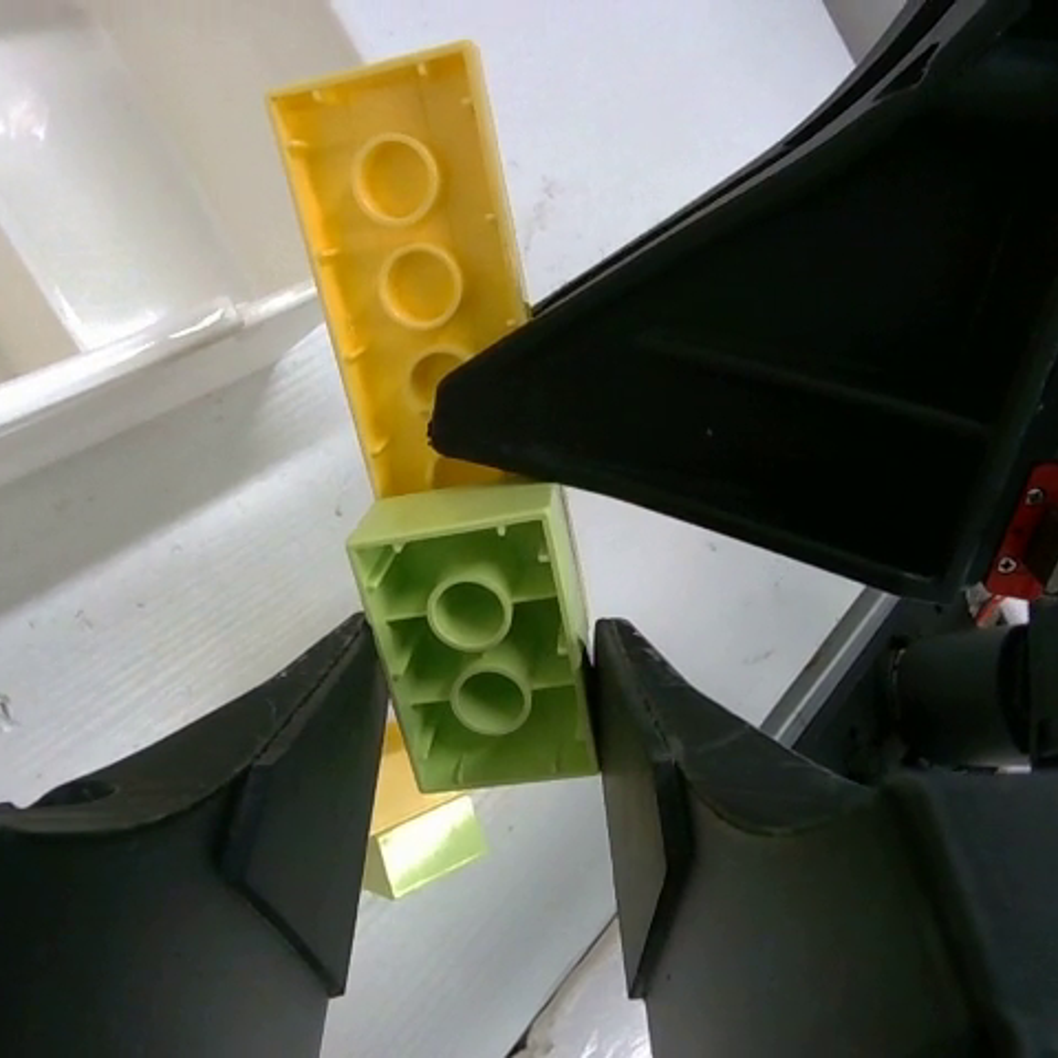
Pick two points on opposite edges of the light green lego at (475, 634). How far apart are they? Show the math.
Real span ~ 4.9 cm
Edge pixels: (452, 490), (499, 784)
Span in pixels = sqrt((499 - 452)**2 + (784 - 490)**2) = 298 px
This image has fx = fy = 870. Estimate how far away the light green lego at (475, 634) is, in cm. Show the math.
Depth = focal length * real span / span in pixels = 870 * 4.9 / 298 = 14.3 cm
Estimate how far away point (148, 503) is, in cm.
24.9
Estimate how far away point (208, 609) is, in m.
0.25
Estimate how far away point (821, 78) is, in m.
0.49
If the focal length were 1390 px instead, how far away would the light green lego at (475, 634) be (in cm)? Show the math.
Depth = focal length * real span / span in pixels = 1390 * 4.9 / 298 = 22.9 cm
